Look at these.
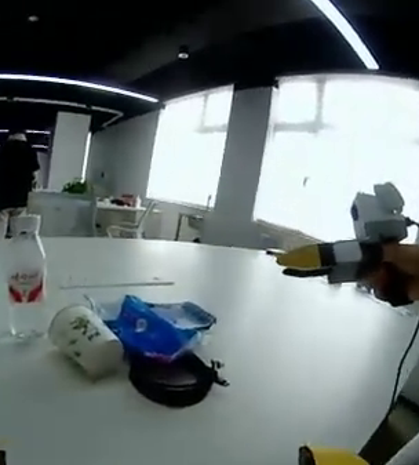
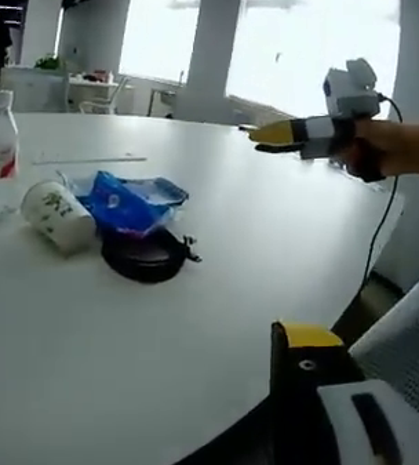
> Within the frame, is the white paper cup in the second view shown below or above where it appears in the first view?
Above.
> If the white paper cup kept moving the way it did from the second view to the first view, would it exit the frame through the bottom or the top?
The bottom.
